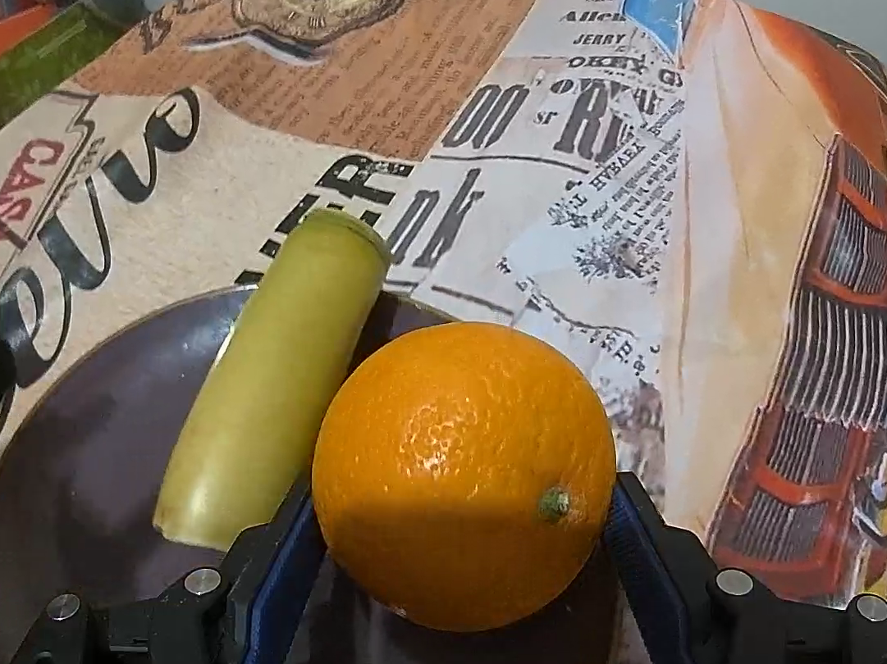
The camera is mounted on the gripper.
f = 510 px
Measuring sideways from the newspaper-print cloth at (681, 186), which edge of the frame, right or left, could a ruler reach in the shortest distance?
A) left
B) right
B)

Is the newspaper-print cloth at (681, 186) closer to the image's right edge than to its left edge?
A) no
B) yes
B)

